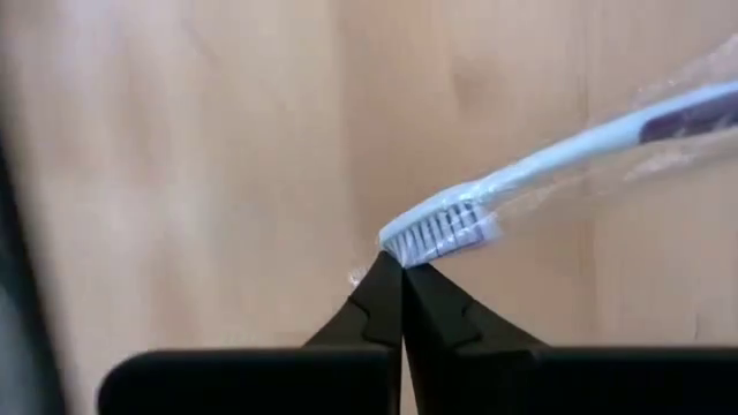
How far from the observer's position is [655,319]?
138 mm

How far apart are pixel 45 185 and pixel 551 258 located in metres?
0.25

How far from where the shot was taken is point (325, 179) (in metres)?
0.16

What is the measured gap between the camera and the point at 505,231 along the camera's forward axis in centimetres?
14.6

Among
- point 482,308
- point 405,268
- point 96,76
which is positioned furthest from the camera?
point 96,76

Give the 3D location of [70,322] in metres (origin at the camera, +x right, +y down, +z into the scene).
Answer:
(-0.165, 0.066, 0.207)

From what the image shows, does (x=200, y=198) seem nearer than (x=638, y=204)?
No

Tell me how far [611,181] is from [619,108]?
26mm

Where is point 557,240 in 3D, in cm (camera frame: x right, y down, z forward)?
(7.2, 1.4, 14.2)

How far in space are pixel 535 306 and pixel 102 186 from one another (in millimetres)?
210

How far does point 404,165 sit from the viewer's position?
0.15 m

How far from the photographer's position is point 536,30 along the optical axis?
0.434ft

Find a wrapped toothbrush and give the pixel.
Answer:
(554, 161)

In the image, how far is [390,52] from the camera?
14.5 cm

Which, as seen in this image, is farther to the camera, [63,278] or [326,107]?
[63,278]

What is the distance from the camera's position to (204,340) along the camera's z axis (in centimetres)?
18.7

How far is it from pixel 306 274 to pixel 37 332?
170 millimetres

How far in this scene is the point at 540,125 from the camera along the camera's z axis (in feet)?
0.45
